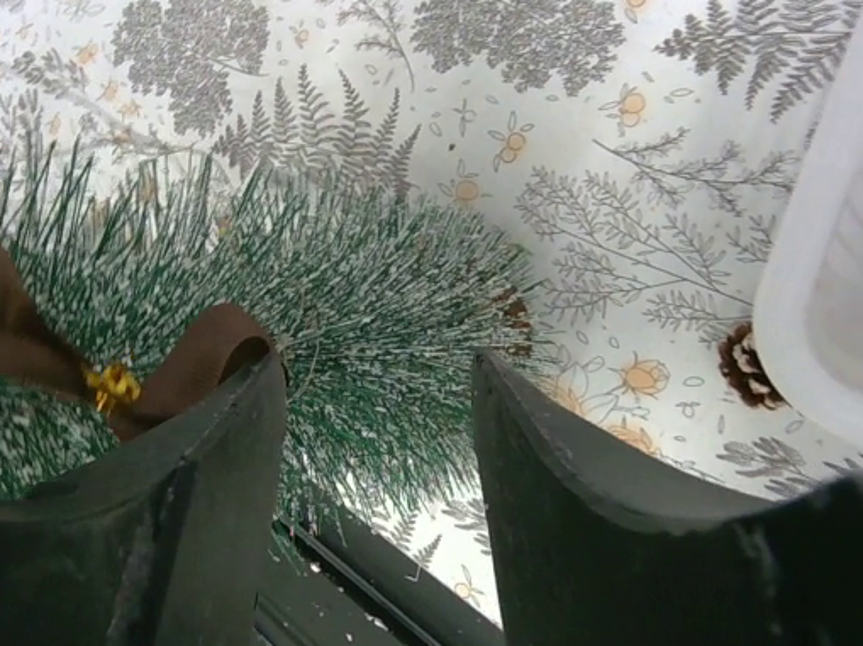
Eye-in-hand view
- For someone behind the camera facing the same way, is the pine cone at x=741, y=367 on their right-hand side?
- Yes
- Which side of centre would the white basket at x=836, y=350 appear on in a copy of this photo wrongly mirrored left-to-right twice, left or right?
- Right
